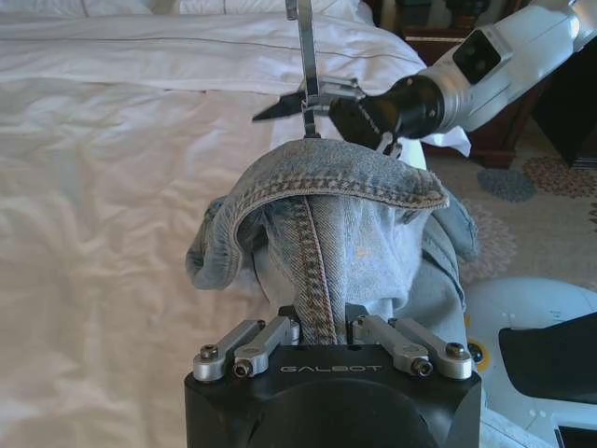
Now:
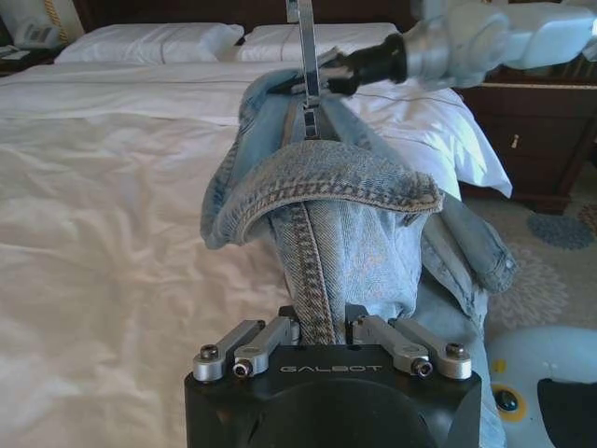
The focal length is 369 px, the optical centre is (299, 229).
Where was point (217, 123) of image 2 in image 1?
[162, 87]
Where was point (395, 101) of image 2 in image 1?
[353, 58]
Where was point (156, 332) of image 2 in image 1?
[122, 334]
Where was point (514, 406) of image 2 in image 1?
[480, 357]
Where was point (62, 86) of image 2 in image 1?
out of view
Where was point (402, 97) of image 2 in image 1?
[360, 54]
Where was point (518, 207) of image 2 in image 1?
[469, 163]
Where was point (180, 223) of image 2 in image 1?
[133, 206]
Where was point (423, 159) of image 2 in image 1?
hidden
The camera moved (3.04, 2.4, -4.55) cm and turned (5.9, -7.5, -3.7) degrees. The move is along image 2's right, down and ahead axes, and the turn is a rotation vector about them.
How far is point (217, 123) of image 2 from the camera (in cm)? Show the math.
Same point in image 1: (162, 87)
Lens distortion: small
Corrected for the turn = (162, 87) rotated by (-5.9, 7.5, 3.7) degrees = (226, 127)
Shift in x = 226 - 217 = 9 px, too small to triangulate
Estimated depth ≈ 107.6 cm
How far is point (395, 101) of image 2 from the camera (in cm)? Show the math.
Same point in image 1: (353, 58)
Lens distortion: small
Corrected for the turn = (353, 58) rotated by (-5.9, 7.5, 3.7) degrees = (410, 103)
Shift in x = 410 - 395 = 15 px
Pixels from centre = 410 - 299 = 111 px
Depth = (focal length × move right - pixels from centre × move ahead) / shift = (369 × 3.04 - 111 × (-4.55)) / 15 = (1121.76 - (-505.05)) / 15 = 1626.81 / 15 = 108.5 cm
